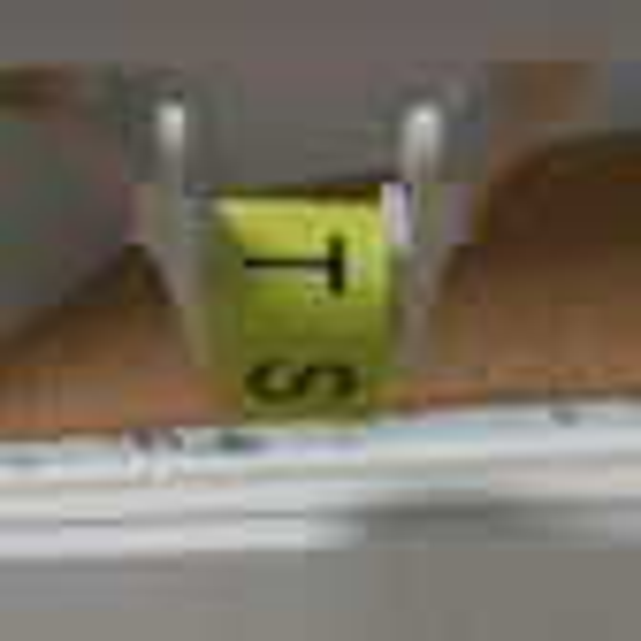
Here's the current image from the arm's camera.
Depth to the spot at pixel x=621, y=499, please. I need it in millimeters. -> about 207 millimetres
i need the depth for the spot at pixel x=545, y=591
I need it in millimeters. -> about 209 millimetres
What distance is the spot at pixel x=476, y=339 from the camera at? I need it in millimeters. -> about 277 millimetres
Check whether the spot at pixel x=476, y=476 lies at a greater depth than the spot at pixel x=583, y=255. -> nope
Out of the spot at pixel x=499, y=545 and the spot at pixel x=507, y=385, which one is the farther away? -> the spot at pixel x=507, y=385
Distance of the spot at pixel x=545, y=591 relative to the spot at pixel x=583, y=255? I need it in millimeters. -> about 160 millimetres
